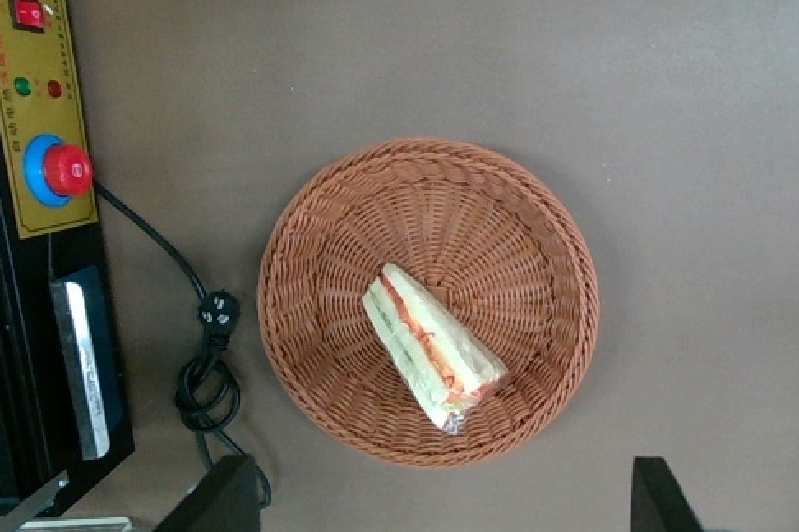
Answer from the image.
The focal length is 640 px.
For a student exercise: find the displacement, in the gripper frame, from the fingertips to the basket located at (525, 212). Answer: right 0.038 m, up 0.029 m, forward 0.397 m
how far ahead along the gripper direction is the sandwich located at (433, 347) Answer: 0.336 m
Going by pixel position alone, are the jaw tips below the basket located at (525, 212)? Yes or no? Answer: yes
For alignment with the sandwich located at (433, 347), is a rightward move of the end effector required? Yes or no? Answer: no
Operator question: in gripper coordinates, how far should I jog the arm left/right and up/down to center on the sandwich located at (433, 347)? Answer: left 0.037 m, down 0.072 m
